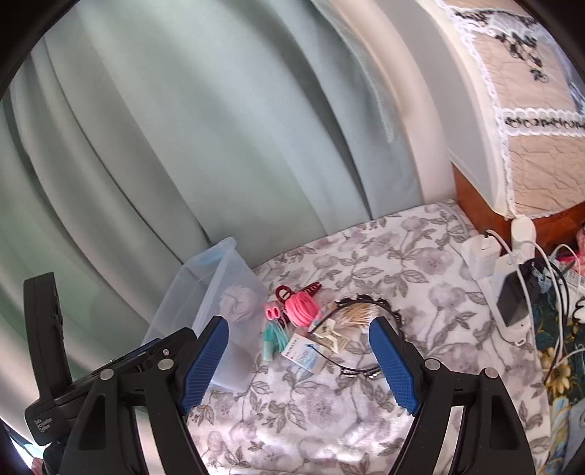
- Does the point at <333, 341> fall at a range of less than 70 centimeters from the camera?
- yes
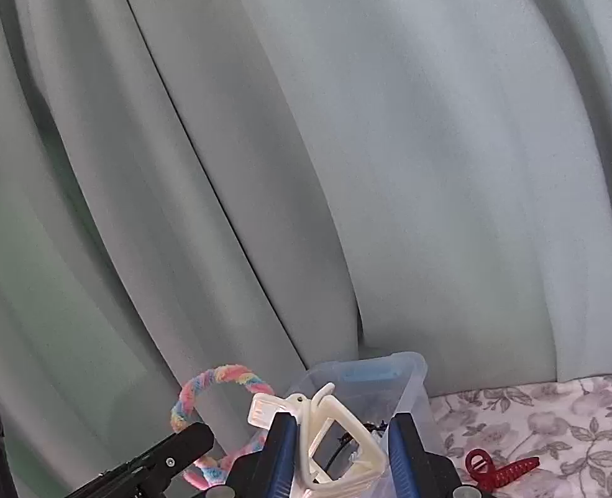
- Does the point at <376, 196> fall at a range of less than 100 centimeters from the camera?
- yes
